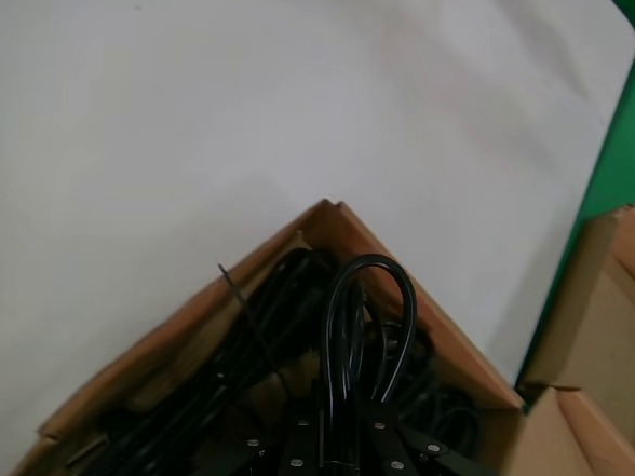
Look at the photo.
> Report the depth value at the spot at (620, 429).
approximately 395 mm
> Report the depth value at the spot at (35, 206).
approximately 223 mm
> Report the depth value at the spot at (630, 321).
approximately 457 mm
